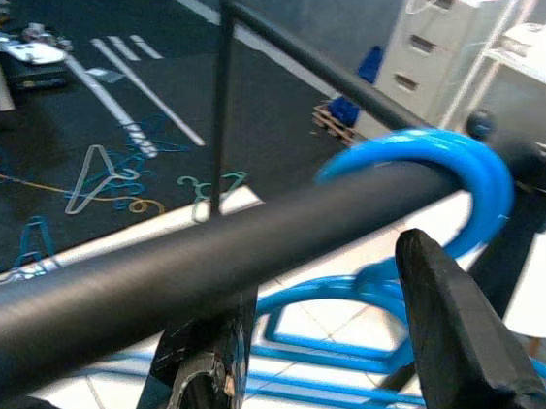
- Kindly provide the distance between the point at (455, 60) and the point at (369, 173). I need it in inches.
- Around 50.3 inches.
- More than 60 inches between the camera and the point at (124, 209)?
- No.
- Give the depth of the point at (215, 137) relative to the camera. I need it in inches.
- Around 19.8 inches.
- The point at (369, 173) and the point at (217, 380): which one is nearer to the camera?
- The point at (217, 380).
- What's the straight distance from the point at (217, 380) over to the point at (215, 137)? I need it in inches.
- Around 18.1 inches.
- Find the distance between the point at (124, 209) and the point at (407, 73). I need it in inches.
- Around 39.4 inches.
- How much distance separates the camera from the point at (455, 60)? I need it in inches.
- Around 46.3 inches.
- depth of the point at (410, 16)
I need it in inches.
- Around 48.4 inches.
